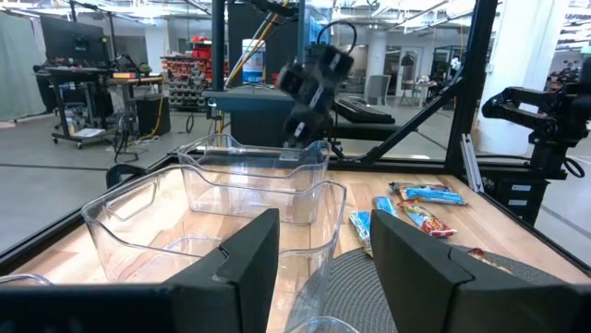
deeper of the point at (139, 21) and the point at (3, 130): The point at (139, 21).
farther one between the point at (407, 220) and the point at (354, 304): The point at (407, 220).
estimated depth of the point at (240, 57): 112.0 centimeters.
